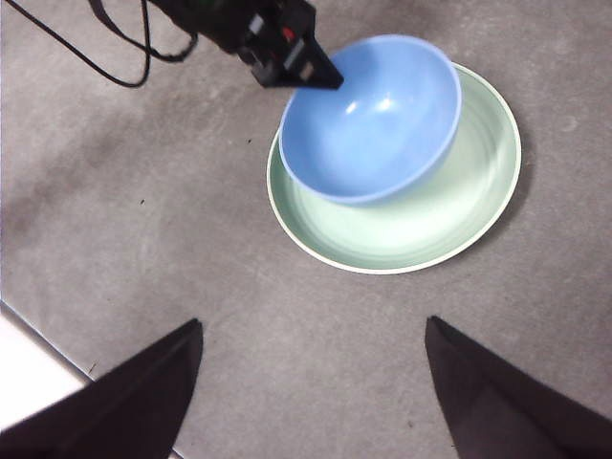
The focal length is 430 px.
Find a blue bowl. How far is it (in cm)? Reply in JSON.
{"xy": [358, 142], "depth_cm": 36.8}
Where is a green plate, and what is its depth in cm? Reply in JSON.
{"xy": [415, 231], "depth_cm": 33.7}
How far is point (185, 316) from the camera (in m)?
0.365
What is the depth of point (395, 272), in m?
0.312
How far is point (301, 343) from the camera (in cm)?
33.1
